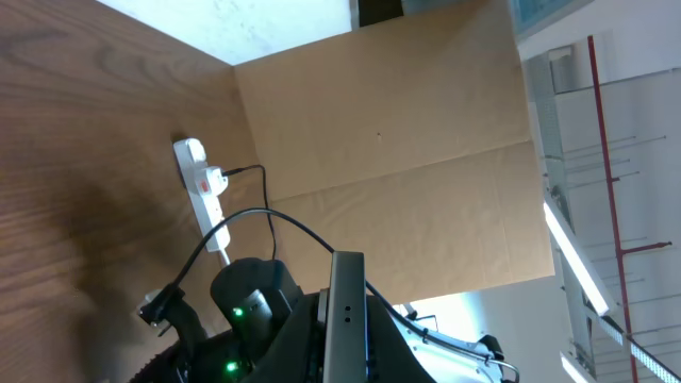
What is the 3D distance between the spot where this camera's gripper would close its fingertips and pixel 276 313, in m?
0.245

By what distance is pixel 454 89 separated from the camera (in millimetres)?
942

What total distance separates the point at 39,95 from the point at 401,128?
0.785m

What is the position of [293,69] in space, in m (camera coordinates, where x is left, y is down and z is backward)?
(0.142, -0.347, -0.981)

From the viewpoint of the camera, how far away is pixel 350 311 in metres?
0.084

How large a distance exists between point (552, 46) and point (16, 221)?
3282 millimetres

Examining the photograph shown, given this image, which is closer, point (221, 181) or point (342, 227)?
point (221, 181)

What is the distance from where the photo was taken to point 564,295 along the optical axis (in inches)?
135.30

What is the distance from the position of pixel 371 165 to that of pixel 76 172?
727 mm

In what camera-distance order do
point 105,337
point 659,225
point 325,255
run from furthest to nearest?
1. point 659,225
2. point 325,255
3. point 105,337

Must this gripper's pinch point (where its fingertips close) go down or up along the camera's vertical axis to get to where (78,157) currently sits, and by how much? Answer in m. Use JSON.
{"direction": "up", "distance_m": 0.073}

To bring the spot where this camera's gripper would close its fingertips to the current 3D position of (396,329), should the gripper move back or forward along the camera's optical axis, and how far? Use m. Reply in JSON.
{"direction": "back", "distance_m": 0.021}

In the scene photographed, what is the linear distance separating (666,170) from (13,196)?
385.3 cm

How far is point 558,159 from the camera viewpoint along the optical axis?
3026 millimetres

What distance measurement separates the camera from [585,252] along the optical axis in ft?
9.952

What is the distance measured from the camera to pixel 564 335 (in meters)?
3.498

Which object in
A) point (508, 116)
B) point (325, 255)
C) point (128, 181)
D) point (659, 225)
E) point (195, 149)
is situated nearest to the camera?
point (128, 181)

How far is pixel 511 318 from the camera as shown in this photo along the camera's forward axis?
353.0cm

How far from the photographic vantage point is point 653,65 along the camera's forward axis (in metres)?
2.435

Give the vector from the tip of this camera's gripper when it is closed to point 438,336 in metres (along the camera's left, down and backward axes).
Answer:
(-0.112, 0.135, -0.305)

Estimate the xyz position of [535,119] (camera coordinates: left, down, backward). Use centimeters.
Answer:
(-183.5, -68.8, -327.6)

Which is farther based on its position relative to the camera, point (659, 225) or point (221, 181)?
point (659, 225)

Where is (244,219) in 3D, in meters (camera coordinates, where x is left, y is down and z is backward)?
(0.234, 0.066, -0.818)

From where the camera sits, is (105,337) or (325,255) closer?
(105,337)

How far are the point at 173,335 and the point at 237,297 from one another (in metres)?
0.241

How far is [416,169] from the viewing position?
39.00 inches

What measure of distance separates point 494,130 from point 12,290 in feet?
3.248
